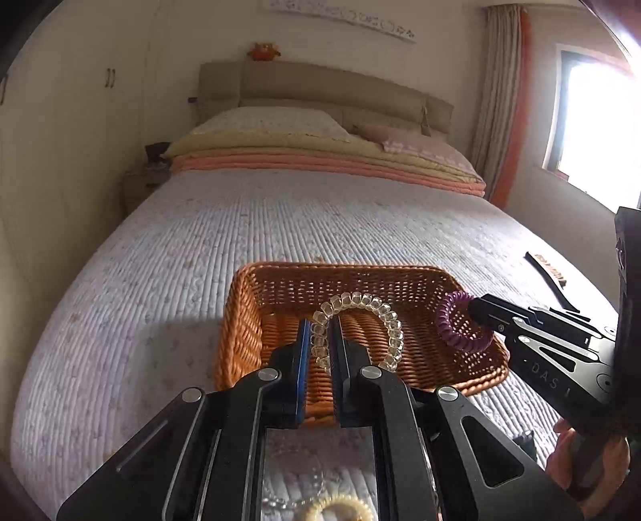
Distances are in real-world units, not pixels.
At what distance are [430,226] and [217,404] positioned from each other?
0.712m

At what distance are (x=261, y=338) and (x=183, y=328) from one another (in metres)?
0.100

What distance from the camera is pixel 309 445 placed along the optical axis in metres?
0.175

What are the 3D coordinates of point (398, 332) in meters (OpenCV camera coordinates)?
(0.044, 0.038, 0.133)

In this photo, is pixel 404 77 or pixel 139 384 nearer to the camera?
pixel 139 384

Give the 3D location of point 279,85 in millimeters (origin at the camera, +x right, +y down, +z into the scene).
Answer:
(-258, -1124, 1226)

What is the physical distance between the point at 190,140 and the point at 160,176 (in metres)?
0.572

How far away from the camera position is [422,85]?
1.460m

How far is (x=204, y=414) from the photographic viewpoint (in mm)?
58

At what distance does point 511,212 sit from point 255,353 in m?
2.212

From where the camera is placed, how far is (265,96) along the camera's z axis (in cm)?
124.9

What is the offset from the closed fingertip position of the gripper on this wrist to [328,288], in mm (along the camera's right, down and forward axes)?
(10, -7, 172)

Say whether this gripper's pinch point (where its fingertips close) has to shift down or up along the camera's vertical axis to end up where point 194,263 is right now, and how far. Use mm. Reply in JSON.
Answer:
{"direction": "up", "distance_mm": 37}

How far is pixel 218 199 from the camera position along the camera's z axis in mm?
613

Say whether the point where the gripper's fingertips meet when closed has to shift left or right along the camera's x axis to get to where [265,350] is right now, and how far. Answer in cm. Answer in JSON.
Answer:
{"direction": "left", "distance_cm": 5.8}

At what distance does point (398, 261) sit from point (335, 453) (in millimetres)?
363

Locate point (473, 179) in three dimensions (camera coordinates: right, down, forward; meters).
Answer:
(0.942, -0.530, 1.243)

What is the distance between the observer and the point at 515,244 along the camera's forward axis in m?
0.696

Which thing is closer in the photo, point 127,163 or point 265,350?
point 265,350

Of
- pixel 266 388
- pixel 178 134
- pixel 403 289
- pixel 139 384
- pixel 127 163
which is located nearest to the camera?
pixel 266 388

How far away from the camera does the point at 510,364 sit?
0.309 ft

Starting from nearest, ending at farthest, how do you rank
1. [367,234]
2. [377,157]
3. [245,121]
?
[367,234], [245,121], [377,157]

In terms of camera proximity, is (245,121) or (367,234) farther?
(245,121)

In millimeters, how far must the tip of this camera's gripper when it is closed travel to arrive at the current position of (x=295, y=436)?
130

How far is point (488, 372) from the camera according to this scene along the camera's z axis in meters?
0.202

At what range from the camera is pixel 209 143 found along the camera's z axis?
85.9 cm
